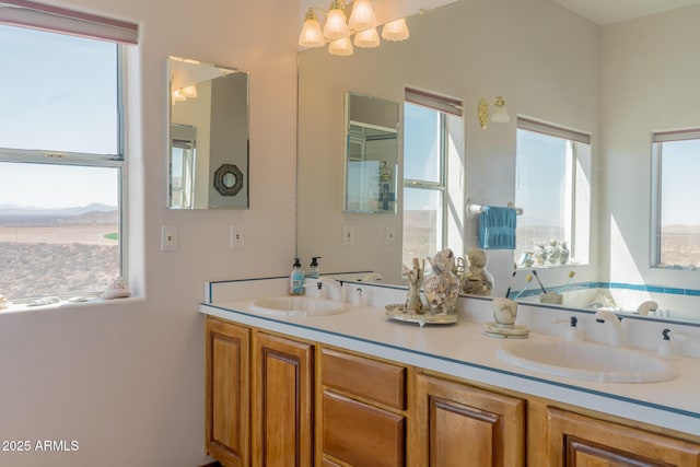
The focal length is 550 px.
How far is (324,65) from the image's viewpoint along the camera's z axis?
2.77 m

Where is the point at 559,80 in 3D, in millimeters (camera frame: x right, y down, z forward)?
(747, -546, 1967)

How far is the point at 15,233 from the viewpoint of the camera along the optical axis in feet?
7.14

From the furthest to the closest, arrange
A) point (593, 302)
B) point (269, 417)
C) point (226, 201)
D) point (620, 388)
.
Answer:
point (226, 201) > point (269, 417) > point (593, 302) > point (620, 388)

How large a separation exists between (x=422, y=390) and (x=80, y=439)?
4.80ft

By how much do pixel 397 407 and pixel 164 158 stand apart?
1.47m

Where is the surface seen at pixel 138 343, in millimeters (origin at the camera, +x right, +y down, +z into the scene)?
(-900, 470, 2348)

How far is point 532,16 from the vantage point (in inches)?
82.2

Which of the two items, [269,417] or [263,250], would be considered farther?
[263,250]

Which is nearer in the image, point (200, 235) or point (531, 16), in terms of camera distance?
point (531, 16)

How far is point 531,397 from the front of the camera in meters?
1.37

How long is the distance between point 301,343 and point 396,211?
826 mm

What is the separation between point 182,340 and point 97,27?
4.46ft

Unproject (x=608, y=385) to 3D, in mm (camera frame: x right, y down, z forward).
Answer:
(603, 355, 1287)

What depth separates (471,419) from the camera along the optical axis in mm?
1486

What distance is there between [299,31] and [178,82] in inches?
30.2

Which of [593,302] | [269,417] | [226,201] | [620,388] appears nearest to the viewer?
[620,388]

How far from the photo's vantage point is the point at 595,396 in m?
1.24

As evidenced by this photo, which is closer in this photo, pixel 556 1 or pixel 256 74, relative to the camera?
pixel 556 1

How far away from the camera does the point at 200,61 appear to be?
8.21 ft

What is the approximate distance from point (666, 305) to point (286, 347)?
129 centimetres

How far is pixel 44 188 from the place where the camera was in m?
2.24

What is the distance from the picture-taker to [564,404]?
1.31 meters
